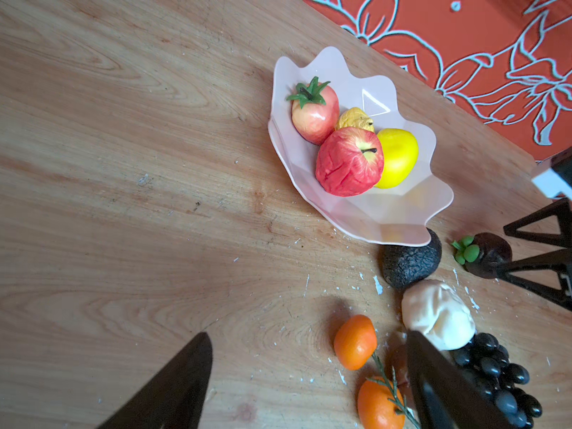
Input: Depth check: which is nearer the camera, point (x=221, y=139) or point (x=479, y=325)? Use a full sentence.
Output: Weighing point (x=221, y=139) against point (x=479, y=325) for camera distance, the nearer is point (x=221, y=139).
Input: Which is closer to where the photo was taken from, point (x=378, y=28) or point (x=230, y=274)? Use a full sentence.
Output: Of point (x=230, y=274) and point (x=378, y=28), the one nearer the lens is point (x=230, y=274).
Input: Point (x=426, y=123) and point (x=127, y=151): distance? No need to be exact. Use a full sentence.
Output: The actual distance between point (x=426, y=123) and point (x=127, y=151) is close to 501 mm.
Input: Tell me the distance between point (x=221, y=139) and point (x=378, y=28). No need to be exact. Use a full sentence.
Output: The Euclidean distance from point (x=221, y=139) to point (x=378, y=28) measures 444 mm.
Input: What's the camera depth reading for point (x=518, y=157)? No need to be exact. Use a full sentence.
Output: The camera sees point (x=518, y=157) at a depth of 598 mm.
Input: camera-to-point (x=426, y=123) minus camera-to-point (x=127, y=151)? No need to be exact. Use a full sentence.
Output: The depth gap between point (x=127, y=151) and the farther point (x=426, y=123) is 233 mm.
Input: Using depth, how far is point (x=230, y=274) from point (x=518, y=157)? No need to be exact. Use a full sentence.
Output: The vector from point (x=230, y=274) to point (x=518, y=157) has a length of 803 mm.
